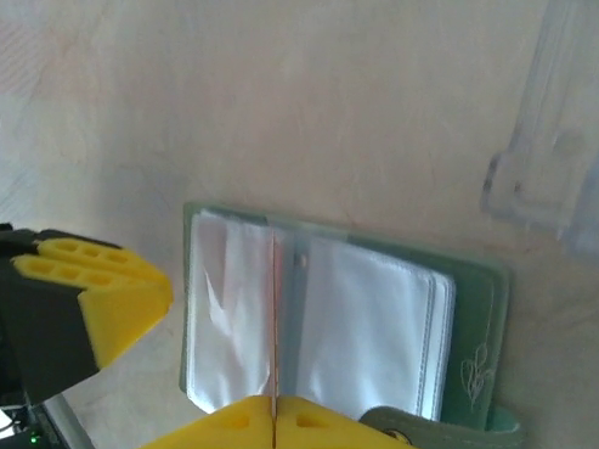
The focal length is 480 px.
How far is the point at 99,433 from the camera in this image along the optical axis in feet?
1.19

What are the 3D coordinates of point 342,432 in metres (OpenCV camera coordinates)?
(0.007, 0.032, 0.073)

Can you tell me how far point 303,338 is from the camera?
0.19 metres

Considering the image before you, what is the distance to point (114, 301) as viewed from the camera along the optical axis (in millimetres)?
191

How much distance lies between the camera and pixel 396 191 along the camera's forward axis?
0.17 m

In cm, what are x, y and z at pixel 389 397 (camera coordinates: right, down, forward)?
(3.0, 5.9, 16.3)

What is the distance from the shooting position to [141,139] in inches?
11.33

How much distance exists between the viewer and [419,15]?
0.16m

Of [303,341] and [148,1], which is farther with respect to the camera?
[148,1]

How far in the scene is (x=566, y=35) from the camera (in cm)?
12.8

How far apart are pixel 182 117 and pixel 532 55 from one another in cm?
17.4

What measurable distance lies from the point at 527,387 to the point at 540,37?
9.6 cm

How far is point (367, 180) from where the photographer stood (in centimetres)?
17.3

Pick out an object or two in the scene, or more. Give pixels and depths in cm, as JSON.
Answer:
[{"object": "open card holder", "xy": [479, 315], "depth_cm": 14.6}]

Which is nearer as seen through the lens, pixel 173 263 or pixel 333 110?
pixel 333 110

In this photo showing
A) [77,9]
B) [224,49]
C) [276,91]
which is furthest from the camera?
[77,9]

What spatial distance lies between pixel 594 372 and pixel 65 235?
221 millimetres

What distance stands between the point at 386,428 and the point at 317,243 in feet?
0.25
